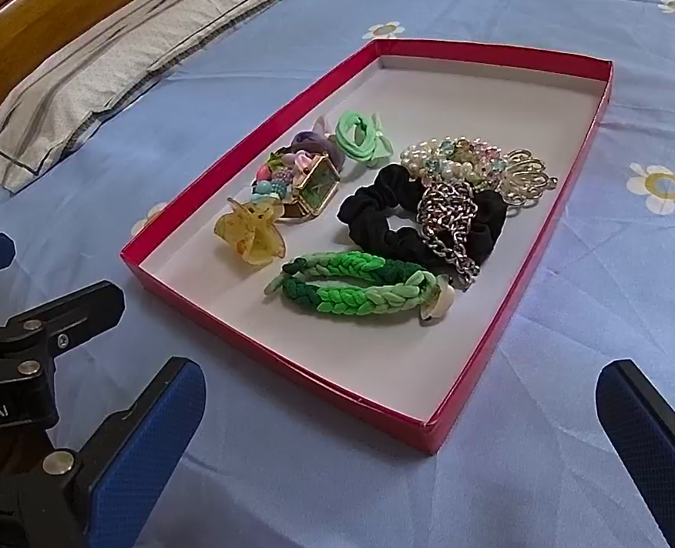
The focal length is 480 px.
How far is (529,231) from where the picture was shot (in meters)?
0.227

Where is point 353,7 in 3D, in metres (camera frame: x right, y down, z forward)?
(0.012, -0.330, 0.524)

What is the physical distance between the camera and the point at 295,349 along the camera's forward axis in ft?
0.731

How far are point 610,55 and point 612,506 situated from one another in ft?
1.132

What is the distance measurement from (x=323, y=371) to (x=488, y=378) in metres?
0.072

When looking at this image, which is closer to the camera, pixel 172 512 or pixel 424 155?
pixel 172 512

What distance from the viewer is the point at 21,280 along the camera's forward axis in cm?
34.1

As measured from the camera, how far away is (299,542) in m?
0.159

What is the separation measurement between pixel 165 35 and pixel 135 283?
0.445 metres

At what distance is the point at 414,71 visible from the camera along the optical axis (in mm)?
376

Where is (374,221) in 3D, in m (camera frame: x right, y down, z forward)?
(0.019, -0.027, 0.240)

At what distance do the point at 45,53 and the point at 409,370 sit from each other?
94.5cm

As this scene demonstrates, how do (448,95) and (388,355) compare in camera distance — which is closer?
(388,355)

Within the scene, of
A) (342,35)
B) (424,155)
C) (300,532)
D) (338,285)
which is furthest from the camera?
(342,35)

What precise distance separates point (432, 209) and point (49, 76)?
25.44 inches

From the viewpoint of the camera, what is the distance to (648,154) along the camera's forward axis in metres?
0.236

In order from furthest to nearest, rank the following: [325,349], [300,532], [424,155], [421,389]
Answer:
[424,155], [325,349], [421,389], [300,532]

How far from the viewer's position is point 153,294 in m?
0.274

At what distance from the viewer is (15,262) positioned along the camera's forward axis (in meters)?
0.363

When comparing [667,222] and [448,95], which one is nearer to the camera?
[667,222]

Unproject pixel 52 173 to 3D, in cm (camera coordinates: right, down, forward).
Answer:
(-33.1, -10.5, 46.7)

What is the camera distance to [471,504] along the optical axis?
0.151 m
